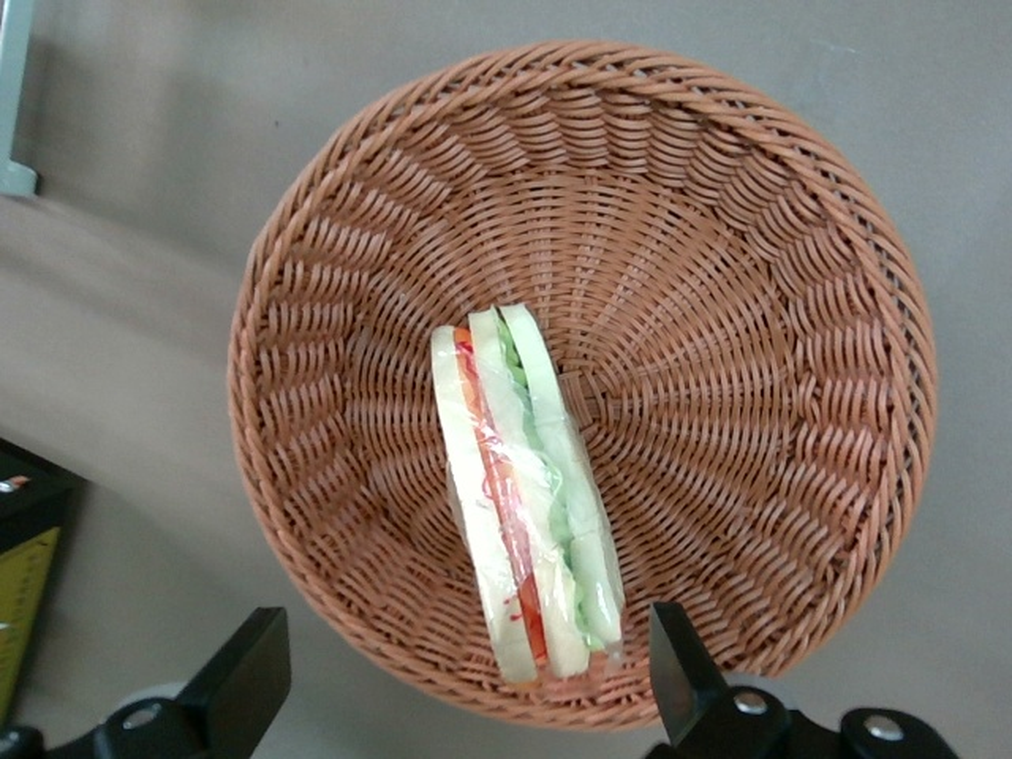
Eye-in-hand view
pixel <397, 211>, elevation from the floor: 0.8 inches
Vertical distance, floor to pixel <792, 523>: 1.0 inches
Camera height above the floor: 12.0 inches
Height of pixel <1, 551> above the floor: 1.8 inches
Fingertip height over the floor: 6.2 inches
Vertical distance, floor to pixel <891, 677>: 0.0 inches
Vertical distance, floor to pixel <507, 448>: 3.1 inches
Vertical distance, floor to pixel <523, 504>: 3.6 inches
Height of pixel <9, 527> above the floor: 1.7 inches
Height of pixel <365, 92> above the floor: 0.0 inches
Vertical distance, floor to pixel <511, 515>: 3.8 inches
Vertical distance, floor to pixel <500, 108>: 1.7 inches
